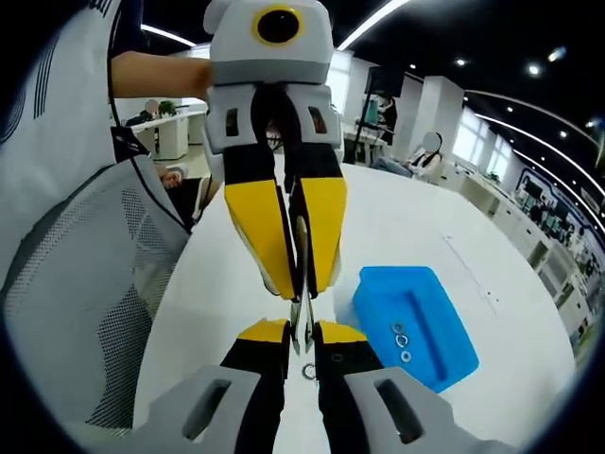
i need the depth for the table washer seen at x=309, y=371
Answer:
Roughly 0.17 metres.
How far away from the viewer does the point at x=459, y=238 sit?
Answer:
Roughly 0.45 metres.
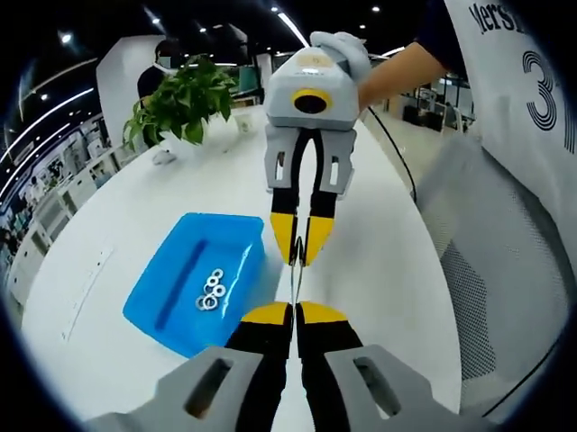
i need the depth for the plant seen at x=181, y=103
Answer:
Roughly 0.35 metres.
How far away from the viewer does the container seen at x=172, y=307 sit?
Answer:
Roughly 0.18 metres.
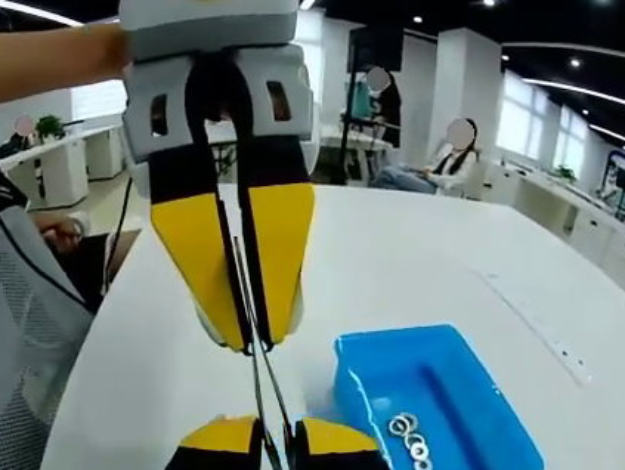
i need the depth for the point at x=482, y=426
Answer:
Roughly 0.19 metres.
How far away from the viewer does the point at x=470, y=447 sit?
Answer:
Roughly 0.19 metres.
